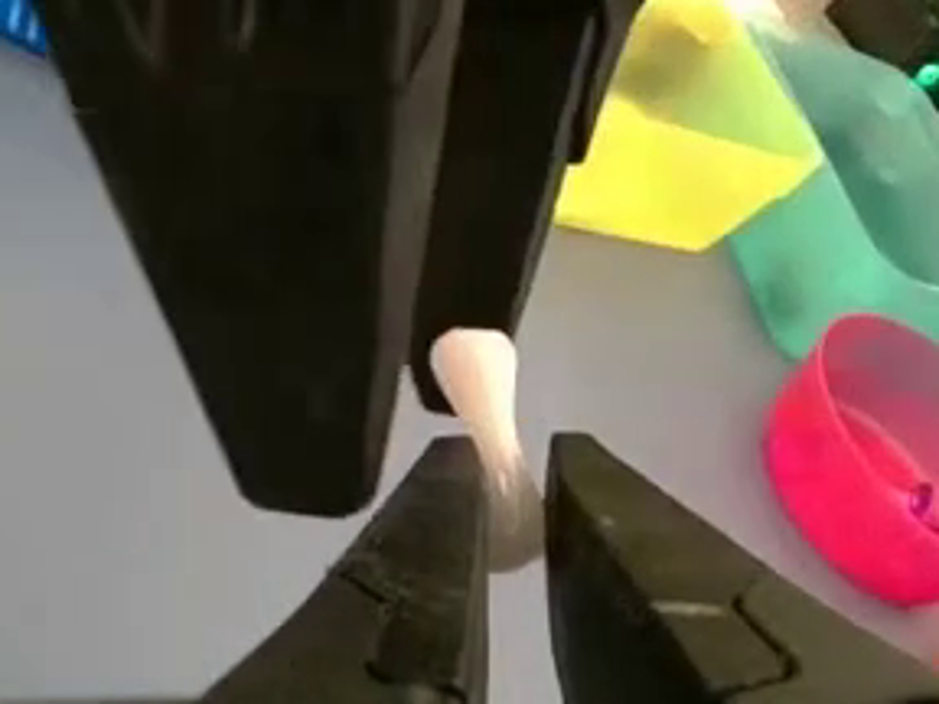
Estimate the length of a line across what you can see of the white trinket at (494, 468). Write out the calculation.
Real size ≈ 2.6 cm
Opposite edges: (469, 330), (512, 568)
Apparent size = √((512 − 469)² + (568 − 330)²) = 242 px
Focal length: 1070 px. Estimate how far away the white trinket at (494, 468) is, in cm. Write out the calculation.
Depth = focal length × real size / apparent size = 1070 × 2.6 / 242 = 11.5 cm
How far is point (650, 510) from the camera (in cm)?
8.6
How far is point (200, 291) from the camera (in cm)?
8.9
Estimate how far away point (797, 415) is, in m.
0.403
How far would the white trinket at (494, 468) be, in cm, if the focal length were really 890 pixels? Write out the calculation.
Depth = focal length × real size / apparent size = 890 × 2.6 / 242 = 9.6 cm
